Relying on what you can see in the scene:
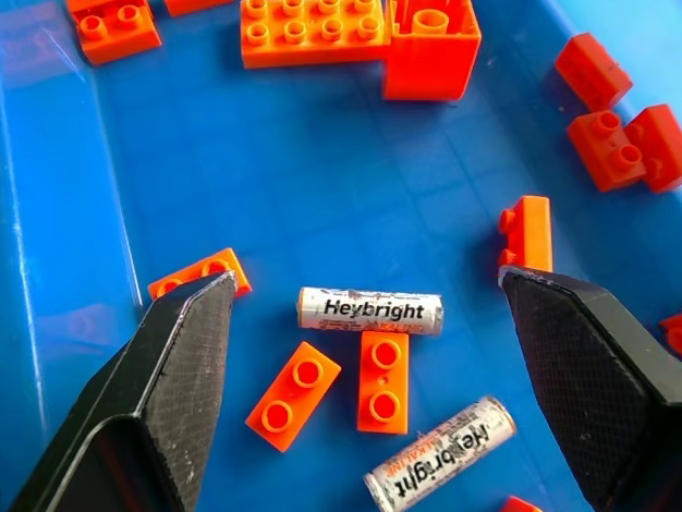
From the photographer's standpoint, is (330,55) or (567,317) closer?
(567,317)

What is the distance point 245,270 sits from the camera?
0.156 meters

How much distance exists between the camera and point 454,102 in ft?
0.594

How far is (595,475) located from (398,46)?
0.141 metres

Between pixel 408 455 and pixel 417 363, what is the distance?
30 mm

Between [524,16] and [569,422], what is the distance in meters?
0.188

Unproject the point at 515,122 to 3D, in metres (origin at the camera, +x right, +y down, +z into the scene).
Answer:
(0.072, -0.055, 0.178)

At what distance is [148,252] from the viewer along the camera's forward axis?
0.514 ft

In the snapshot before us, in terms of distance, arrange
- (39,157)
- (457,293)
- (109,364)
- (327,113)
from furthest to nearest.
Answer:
(327,113)
(457,293)
(39,157)
(109,364)

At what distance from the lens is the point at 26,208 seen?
0.106 m

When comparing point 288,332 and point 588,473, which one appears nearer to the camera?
point 588,473

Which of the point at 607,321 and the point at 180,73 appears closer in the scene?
the point at 607,321

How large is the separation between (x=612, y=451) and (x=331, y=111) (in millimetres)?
151

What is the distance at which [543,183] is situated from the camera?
0.554 ft

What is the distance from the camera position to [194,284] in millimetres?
89

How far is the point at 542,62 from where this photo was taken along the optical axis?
0.618 feet

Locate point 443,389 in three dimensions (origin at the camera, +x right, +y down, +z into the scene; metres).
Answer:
(0.034, 0.044, 0.142)

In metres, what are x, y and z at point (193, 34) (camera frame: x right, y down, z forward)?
(-0.066, -0.099, 0.189)

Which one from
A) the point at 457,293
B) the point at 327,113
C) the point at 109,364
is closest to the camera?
the point at 109,364

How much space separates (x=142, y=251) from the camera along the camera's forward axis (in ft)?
0.514

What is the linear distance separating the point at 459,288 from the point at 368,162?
0.060 meters

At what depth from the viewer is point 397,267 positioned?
0.157 m

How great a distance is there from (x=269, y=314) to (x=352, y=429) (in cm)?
4.7
